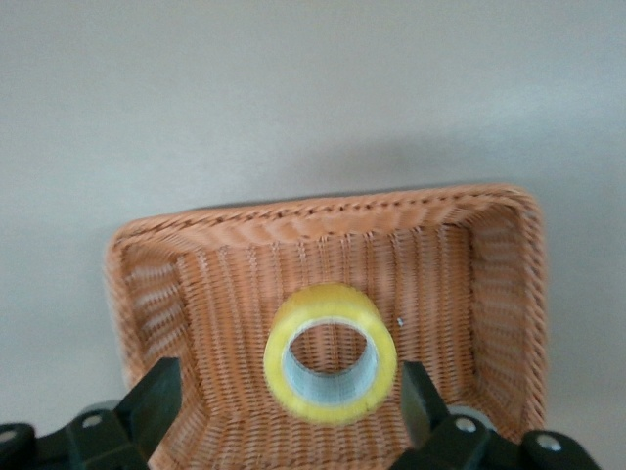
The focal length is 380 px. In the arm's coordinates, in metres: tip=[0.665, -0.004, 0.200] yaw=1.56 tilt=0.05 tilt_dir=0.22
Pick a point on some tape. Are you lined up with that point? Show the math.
Tape: pixel (337, 399)
Where the gripper would land: (302, 277)
Error right in the picture: about 0.030 m
Error up in the picture: about -0.103 m
Picture right, in the arm's axes = (cos(yaw), sin(yaw)) = (cos(1.56), sin(1.56)) = (0.011, 1.000)
Picture up, in the arm's axes = (-sin(yaw), cos(yaw)) = (-1.000, 0.011)
Move = error right * picture right + error up * picture up = 0.030 * (0.011, 1.000) + (-0.103) * (-1.000, 0.011) = (0.103, 0.029) m
Goal = tip + move = (0.665, -0.004) + (0.103, 0.029) = (0.768, 0.025) m
Length of the move = sqrt(0.103^2 + 0.029^2) = 0.107 m
Lined up (within 0.02 m)? 0.107 >= 0.02, so no
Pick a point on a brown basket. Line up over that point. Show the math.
Brown basket: pixel (446, 259)
Where the gripper would land: (302, 277)
Error right in the picture: about 0.135 m
Error up in the picture: about 0.014 m
Picture right, in the arm's axes = (cos(yaw), sin(yaw)) = (cos(1.56), sin(1.56)) = (0.011, 1.000)
Picture up, in the arm's axes = (-sin(yaw), cos(yaw)) = (-1.000, 0.011)
Move = error right * picture right + error up * picture up = 0.135 * (0.011, 1.000) + 0.014 * (-1.000, 0.011) = (-0.013, 0.135) m
Goal = tip + move = (0.665, -0.004) + (-0.013, 0.135) = (0.652, 0.131) m
Length of the move = sqrt((-0.013)^2 + 0.135^2) = 0.136 m
Lined up already (within 0.02 m)? 0.136 >= 0.02, so no
